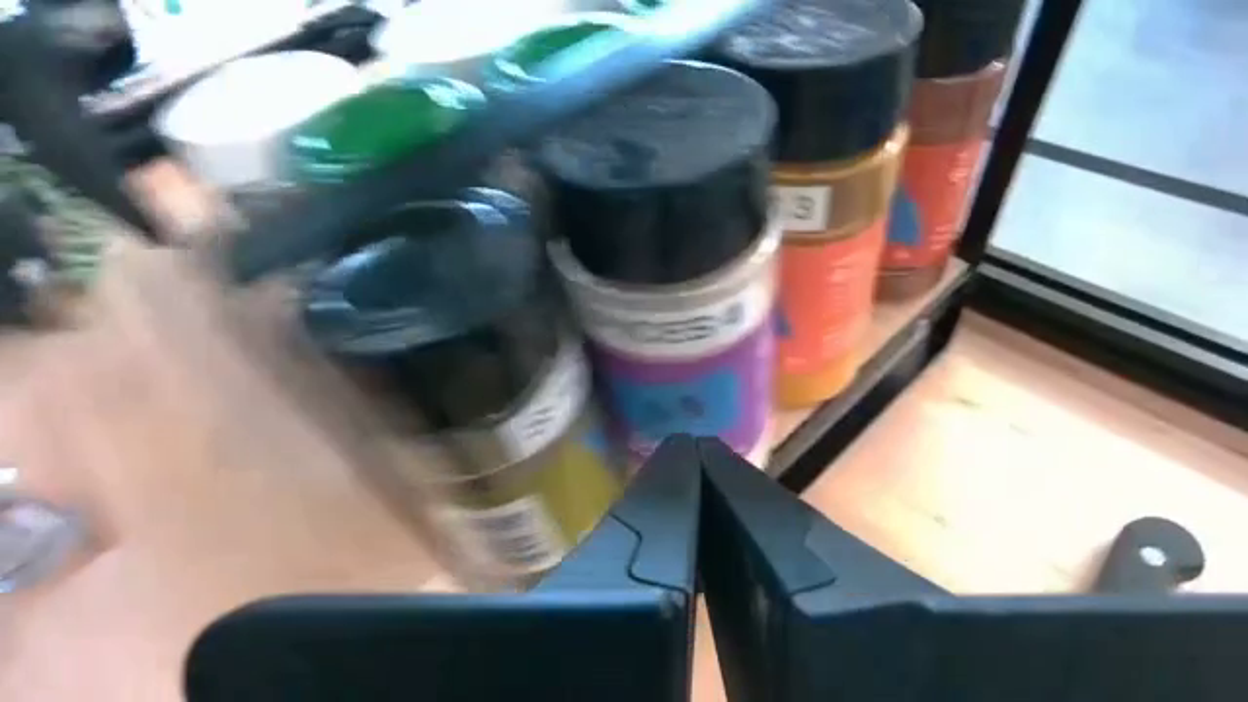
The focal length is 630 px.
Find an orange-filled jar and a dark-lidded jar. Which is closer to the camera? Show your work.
Orange-filled jar: pixel (825, 51), depth ~ 12.6 cm
Dark-lidded jar: pixel (652, 168), depth ~ 10.6 cm
Comparison: 10.6 < 12.6
Closer: dark-lidded jar
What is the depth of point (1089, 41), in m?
1.94
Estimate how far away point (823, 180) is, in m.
0.14
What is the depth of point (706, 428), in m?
0.15
